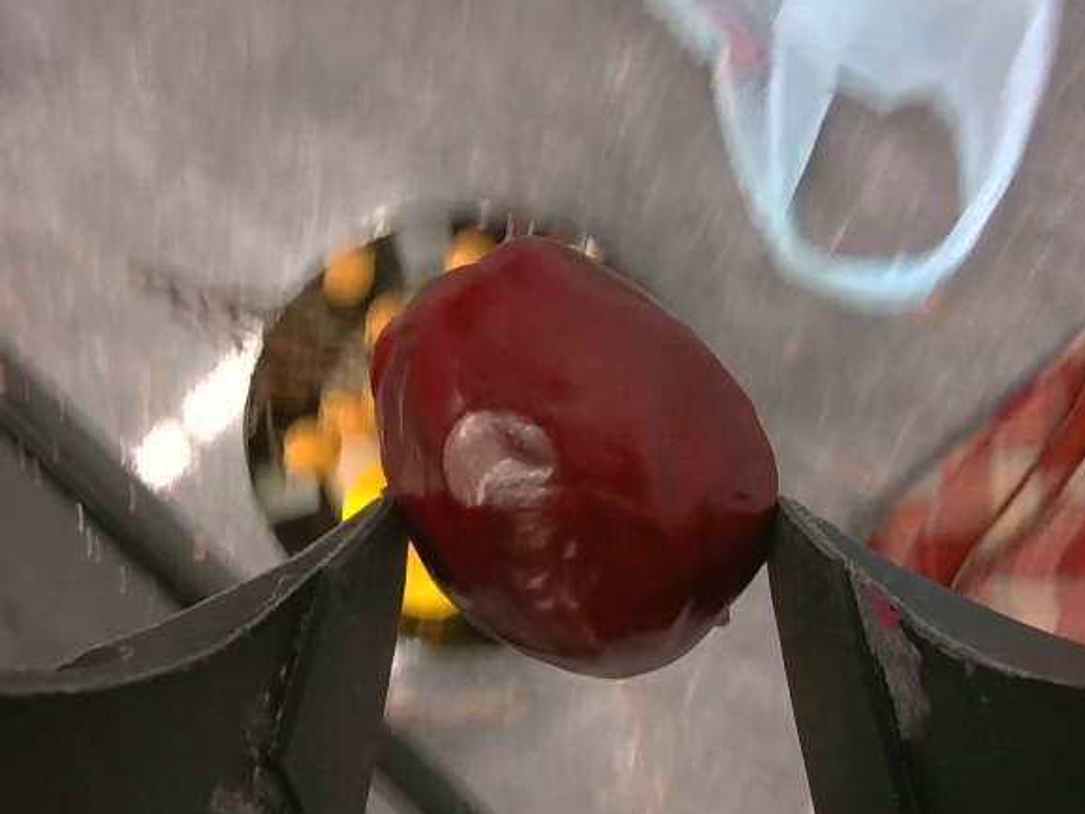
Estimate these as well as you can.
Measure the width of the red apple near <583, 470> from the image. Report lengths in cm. I'd estimate 8.2 centimetres.
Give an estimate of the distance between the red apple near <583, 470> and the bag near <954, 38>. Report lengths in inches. Close to 13.5 inches.
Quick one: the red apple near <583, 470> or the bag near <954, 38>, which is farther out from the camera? The bag is more distant.
